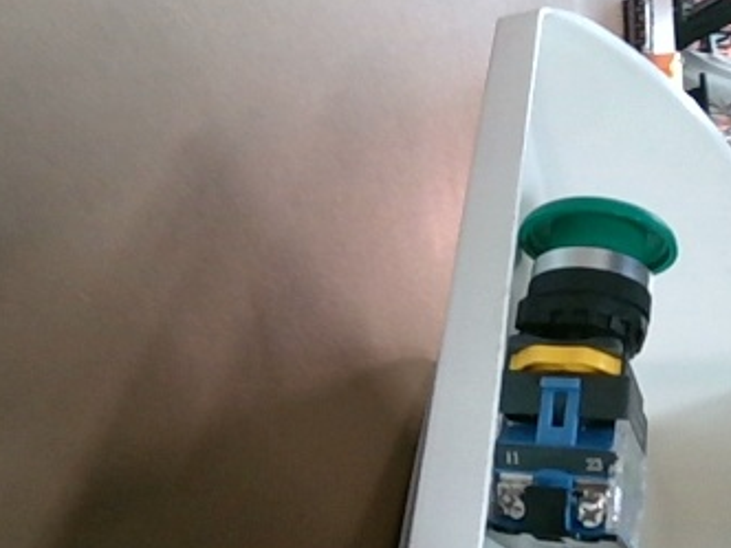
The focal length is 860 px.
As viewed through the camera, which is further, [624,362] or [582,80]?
[582,80]

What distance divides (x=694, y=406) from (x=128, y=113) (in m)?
0.226

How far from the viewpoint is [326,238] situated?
290 mm

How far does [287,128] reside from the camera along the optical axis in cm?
27.0

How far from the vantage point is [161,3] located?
0.722 feet

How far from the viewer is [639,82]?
24.0 centimetres

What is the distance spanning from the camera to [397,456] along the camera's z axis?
1.086 feet

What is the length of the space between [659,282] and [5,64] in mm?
204

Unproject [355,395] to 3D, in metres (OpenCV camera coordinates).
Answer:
(-0.003, 0.043, 0.303)

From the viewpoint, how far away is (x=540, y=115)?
0.782 feet

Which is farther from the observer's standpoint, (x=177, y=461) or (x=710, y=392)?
(x=710, y=392)

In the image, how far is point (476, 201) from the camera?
0.589ft

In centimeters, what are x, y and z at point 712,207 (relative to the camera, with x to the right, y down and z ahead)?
(11.3, -2.2, 26.8)

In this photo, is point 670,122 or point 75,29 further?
point 670,122

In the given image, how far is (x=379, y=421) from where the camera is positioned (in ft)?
1.044

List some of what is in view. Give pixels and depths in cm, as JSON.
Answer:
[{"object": "green-capped button", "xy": [575, 408], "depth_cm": 20.4}]

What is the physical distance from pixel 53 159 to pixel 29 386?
0.047 m

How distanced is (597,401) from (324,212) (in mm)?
121
